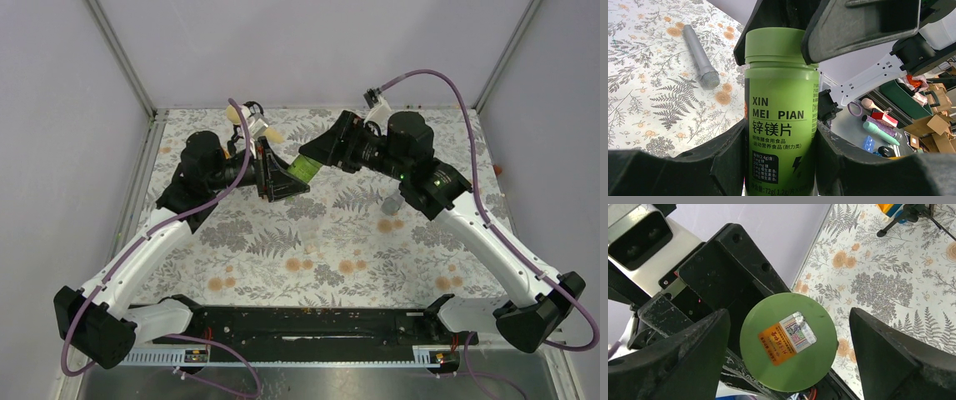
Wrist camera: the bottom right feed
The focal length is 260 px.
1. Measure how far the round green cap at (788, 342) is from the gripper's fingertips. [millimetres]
21mm.
